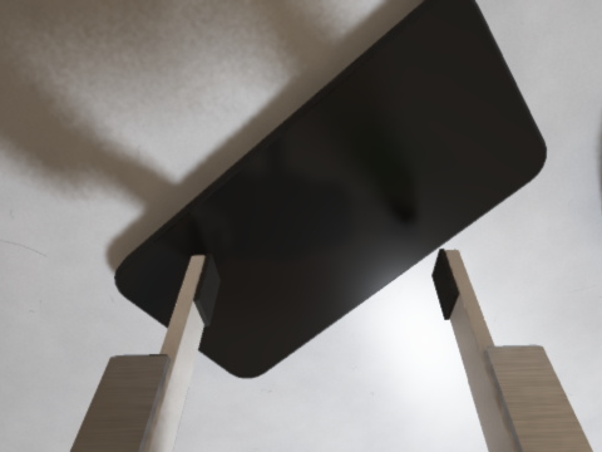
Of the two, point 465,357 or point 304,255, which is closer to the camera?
point 465,357

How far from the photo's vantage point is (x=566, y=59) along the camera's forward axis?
12.5cm

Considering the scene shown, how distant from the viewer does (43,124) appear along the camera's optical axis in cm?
12.5

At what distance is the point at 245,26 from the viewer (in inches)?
4.57

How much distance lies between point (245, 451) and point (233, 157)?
0.157m

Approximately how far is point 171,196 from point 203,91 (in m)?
0.039

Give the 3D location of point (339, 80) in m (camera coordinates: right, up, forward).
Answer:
(0.012, 0.046, 0.117)

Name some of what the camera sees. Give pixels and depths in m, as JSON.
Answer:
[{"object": "phone", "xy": [348, 190], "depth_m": 0.131}]

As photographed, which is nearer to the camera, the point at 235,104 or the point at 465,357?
the point at 465,357

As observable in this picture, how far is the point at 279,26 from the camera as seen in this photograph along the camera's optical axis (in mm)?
116

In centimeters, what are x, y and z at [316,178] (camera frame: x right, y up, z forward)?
(0.6, 1.7, 12.9)

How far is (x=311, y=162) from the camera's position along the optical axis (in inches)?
4.98

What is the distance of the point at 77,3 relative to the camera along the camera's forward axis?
0.112m

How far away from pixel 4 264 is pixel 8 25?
82 millimetres

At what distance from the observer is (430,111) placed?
4.78 inches

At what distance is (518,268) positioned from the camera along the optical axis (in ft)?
0.527
